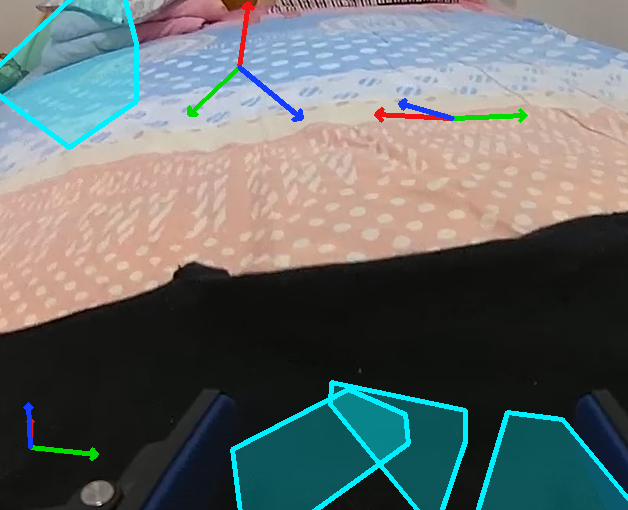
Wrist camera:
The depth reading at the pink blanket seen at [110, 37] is 1216 mm.
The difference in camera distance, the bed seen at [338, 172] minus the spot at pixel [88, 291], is 66 mm.
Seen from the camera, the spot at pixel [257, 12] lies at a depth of 1430 mm.
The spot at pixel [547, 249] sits 200 mm from the camera.
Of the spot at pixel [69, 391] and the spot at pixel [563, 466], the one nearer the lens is the spot at pixel [563, 466].
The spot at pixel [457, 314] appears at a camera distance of 190 mm.
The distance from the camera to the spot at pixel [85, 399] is 193 mm.
